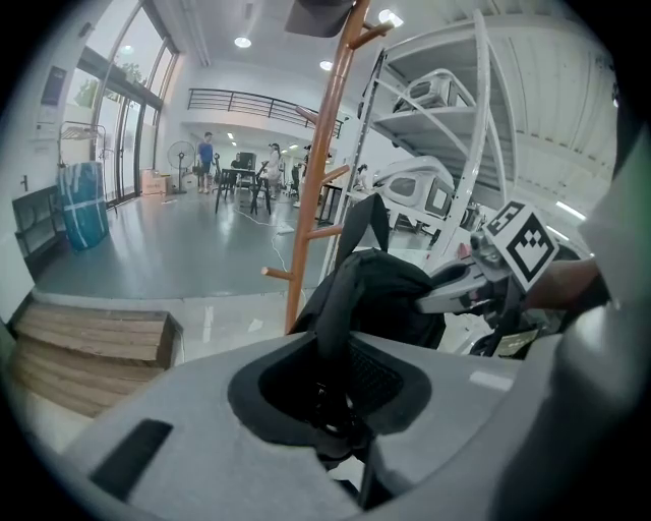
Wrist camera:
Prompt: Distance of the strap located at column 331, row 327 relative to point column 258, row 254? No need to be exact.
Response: Roughly 1.4 m in a straight line.

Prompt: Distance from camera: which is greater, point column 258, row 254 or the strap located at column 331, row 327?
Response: Point column 258, row 254 is farther.

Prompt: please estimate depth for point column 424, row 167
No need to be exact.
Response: Depth: 0.5 m.

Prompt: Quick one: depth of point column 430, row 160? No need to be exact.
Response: Somewhere near 0.5 m.

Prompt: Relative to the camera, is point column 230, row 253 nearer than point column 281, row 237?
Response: Yes.

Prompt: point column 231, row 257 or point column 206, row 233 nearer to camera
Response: Point column 231, row 257 is nearer.

